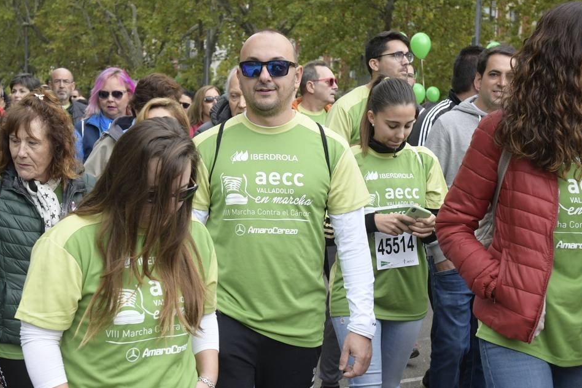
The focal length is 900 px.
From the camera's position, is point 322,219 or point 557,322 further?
point 322,219

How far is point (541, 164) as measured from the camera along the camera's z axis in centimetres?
312

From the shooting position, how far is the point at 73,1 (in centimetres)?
3470

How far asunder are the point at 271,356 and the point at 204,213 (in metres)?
0.63

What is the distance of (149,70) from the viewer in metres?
31.5

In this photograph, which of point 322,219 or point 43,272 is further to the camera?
point 322,219

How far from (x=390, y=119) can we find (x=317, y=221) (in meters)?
1.05

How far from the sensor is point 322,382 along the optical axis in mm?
6051

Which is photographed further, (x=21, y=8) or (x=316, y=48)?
(x=21, y=8)

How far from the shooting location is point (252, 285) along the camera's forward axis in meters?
3.52

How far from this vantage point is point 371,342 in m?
3.61

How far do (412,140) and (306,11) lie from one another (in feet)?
55.7

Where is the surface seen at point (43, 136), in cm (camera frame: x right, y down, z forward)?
(-109, -25, 392)

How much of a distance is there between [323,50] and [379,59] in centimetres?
1840

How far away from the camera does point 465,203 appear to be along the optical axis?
3292 mm

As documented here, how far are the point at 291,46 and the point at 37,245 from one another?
155cm

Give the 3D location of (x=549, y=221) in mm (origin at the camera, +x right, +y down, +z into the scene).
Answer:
(877, 93, 3096)

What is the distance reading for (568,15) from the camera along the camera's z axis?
314 cm

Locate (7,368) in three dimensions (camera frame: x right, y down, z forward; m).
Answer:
(-1.20, 0.74, 3.74)

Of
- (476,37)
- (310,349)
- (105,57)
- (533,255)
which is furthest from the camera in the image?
(105,57)

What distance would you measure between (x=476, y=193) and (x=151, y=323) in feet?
4.26

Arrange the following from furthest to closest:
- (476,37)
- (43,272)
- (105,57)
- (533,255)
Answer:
1. (105,57)
2. (476,37)
3. (533,255)
4. (43,272)

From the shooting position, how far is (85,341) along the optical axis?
259 centimetres
